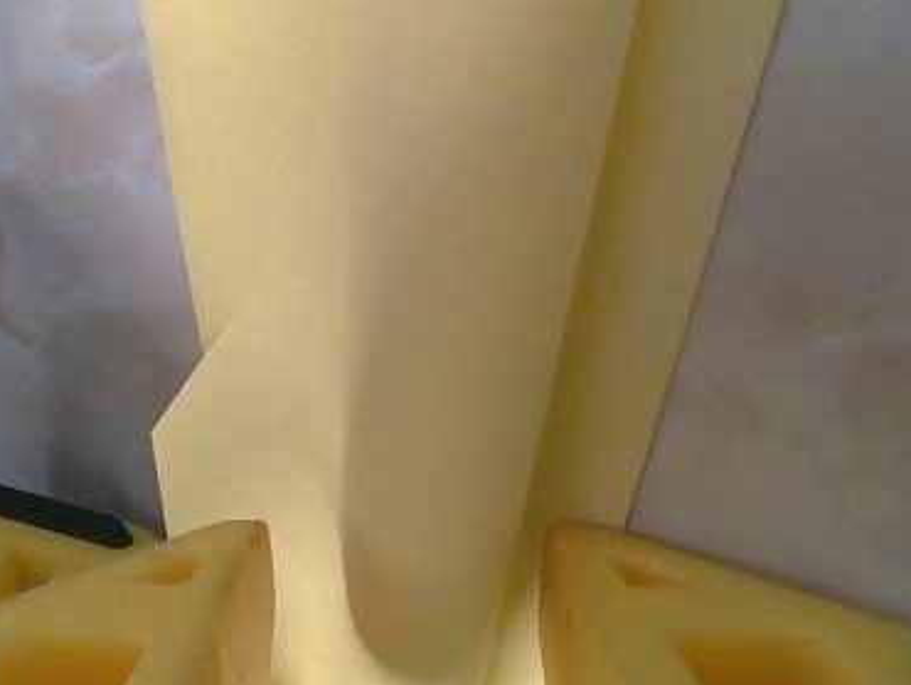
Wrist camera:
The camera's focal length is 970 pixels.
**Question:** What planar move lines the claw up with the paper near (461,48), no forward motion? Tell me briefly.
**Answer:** 0.1in right and 1.9in up.

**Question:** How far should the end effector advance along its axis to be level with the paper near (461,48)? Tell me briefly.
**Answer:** The paper near (461,48): 0.4in.

